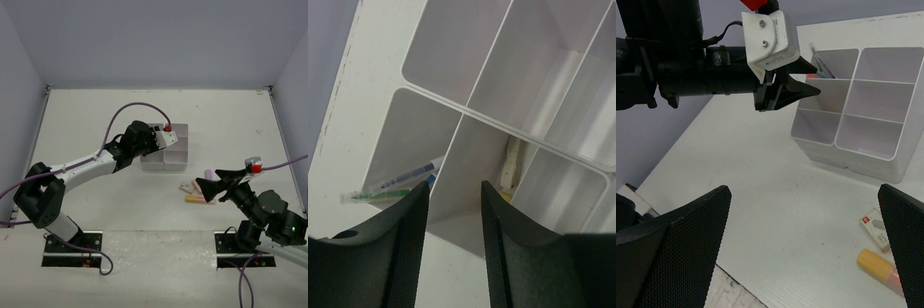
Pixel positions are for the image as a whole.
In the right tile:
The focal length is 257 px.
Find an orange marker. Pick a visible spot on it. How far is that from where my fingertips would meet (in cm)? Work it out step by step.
Where the fingertips would meet: pixel (803, 186), depth ≈ 14.9 cm
Orange marker: pixel (879, 264), depth ≈ 31.9 cm
Ahead = object depth - fingertip depth = 31.9 - 14.9 = 17.0 cm
Right of the fingertips ≈ 9.3 cm
Down from the fingertips ≈ 11.8 cm
Total distance = √(ahead² + right² + down²) = √(17.0² + 9.3² + 11.8²) = 22.7 cm
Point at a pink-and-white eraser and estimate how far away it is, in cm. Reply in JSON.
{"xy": [877, 227], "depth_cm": 34.7}
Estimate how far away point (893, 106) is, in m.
0.390
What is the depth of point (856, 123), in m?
0.392
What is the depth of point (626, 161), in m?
0.721
